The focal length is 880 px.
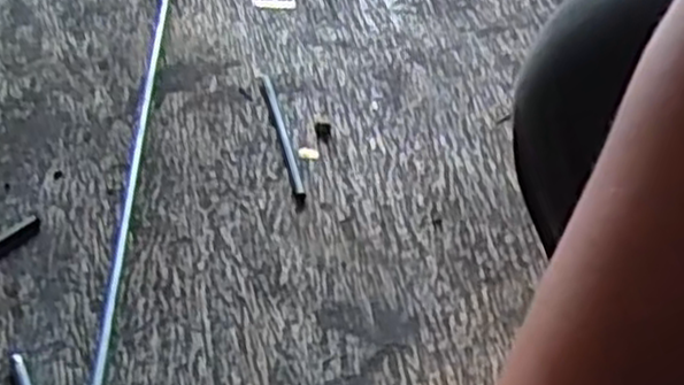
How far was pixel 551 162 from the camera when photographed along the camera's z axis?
446 mm

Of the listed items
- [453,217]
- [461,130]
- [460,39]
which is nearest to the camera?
[453,217]

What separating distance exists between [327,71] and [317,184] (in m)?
0.229

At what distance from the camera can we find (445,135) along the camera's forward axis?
1.014 metres

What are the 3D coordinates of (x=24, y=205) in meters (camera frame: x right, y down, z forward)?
(-0.334, 0.013, 0.920)

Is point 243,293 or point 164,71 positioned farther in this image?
point 164,71

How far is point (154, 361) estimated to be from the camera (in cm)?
75.9

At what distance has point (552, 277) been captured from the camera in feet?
0.985

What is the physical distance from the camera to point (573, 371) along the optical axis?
28.4 cm

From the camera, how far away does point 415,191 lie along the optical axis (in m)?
0.928

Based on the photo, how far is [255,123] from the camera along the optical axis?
3.368ft

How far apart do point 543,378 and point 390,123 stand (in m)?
0.749

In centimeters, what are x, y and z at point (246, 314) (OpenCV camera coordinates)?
(-8.7, 11.2, 79.9)

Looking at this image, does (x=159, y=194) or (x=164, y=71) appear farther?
(x=164, y=71)

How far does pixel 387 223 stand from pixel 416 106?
0.213 m

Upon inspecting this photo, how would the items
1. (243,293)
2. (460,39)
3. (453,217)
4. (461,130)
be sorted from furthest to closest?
1. (460,39)
2. (461,130)
3. (453,217)
4. (243,293)

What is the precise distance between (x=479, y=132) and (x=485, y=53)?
180 millimetres

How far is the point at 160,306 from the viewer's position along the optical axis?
2.664 feet

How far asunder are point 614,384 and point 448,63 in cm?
88.8

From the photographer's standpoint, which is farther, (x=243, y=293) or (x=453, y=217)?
(x=453, y=217)

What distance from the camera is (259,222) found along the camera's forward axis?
89.8 cm

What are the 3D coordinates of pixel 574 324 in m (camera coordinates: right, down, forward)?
(0.076, 0.043, 0.286)

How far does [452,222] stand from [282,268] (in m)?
0.182
